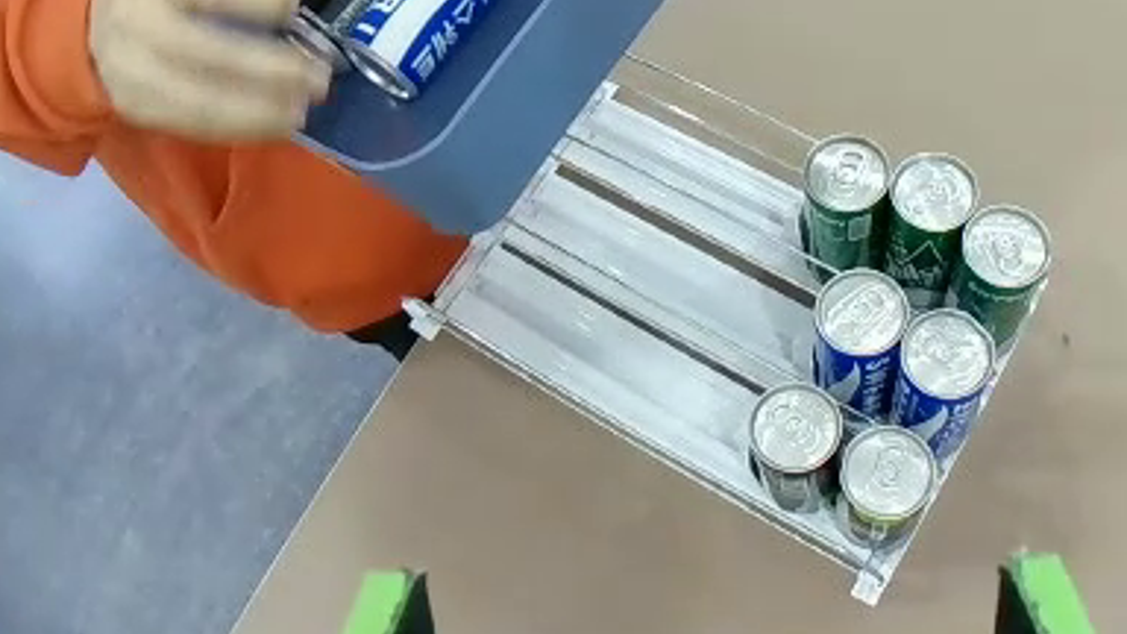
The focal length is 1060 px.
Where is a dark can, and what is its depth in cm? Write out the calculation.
Pixel: (931, 189)
Opposite edges: (890, 218), (957, 239)
Size in pixels = sqrt((957 - 890)^2 + (239 - 218)^2) = 70 px
Physical size ≈ 4.0 cm
Depth = focal length * physical size / size in pixels = 1060 * 4.0 / 70 = 60.6 cm
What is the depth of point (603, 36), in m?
0.548
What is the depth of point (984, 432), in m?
0.682
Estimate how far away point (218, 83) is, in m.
0.439
